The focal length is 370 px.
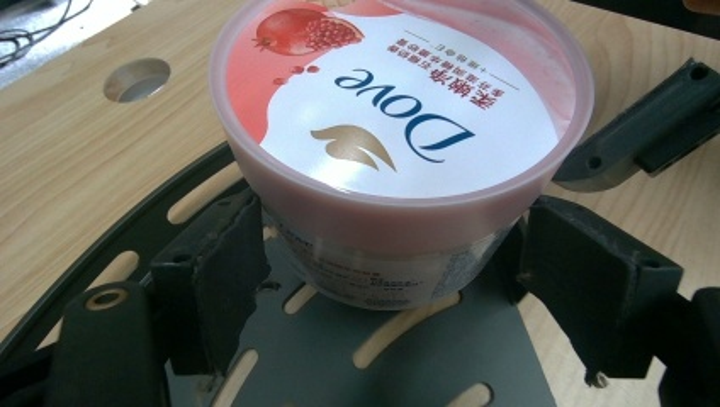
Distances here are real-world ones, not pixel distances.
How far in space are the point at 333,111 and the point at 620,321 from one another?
2.55 inches

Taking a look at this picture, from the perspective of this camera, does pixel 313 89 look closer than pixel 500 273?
Yes

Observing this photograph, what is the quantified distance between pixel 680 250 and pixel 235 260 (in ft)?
0.66

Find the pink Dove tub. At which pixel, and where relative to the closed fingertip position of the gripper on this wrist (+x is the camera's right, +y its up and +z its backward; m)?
(399,128), offset (-0.002, 0.023, 0.040)

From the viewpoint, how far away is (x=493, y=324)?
0.525 feet

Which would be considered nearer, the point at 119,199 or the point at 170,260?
the point at 170,260

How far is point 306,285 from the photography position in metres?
0.18

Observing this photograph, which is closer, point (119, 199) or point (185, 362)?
point (185, 362)

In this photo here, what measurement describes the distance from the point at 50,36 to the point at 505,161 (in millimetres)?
1960

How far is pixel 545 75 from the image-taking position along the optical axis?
0.08 metres

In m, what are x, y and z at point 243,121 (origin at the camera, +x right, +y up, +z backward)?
(-0.024, 0.017, -0.075)

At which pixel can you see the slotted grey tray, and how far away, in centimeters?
(340, 363), 15.6 centimeters

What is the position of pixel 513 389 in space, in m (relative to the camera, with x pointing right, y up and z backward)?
(0.061, -0.074, -0.146)

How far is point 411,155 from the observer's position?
0.229ft

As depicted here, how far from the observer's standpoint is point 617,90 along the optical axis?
232 millimetres

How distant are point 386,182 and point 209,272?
0.121ft

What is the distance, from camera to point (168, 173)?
222 millimetres

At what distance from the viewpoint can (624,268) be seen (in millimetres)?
60

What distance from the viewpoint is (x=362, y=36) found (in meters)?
0.09
